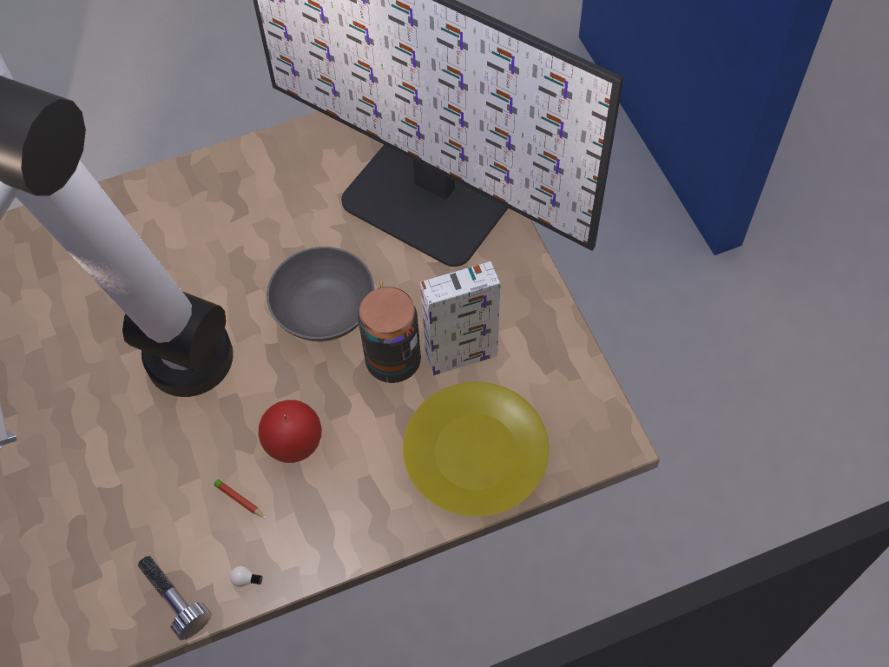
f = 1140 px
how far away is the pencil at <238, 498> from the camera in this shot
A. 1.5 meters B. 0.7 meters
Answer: A
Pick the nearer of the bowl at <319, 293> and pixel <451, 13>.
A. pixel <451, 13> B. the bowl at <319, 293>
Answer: A
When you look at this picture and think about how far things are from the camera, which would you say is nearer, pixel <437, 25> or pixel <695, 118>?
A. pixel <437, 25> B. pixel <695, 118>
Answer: A
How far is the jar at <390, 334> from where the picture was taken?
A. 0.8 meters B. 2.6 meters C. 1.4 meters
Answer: C
